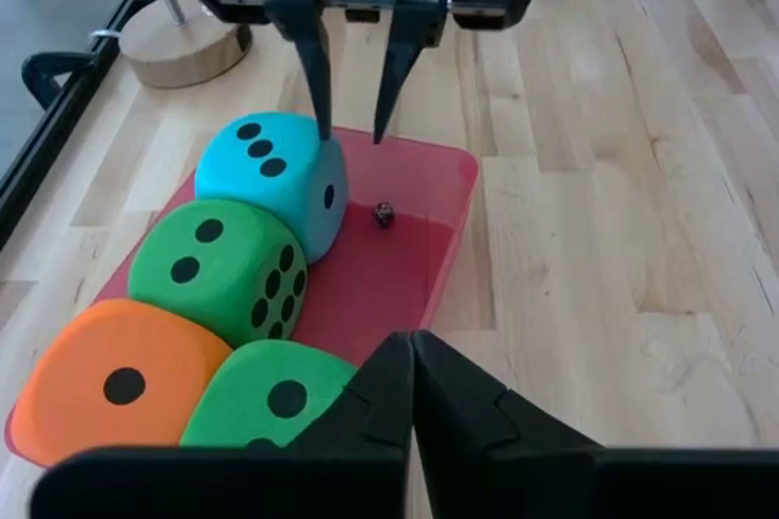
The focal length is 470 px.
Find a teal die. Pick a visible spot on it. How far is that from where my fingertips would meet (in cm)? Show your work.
Where the fingertips would meet: at (411, 347), depth ~ 11.0 cm
Teal die: at (269, 167), depth ~ 29.0 cm
Ahead = object depth - fingertip depth = 29.0 - 11.0 = 18.0 cm
Right of the fingertips ~ -7.1 cm
Down from the fingertips ~ -7.9 cm
Distance = sqrt(ahead**2 + right**2 + down**2) = sqrt(18.0**2 + (-7.1)**2 + (-7.9)**2) = 20.9 cm
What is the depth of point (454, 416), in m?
0.070
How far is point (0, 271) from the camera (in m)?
0.381
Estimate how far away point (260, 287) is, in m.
0.260
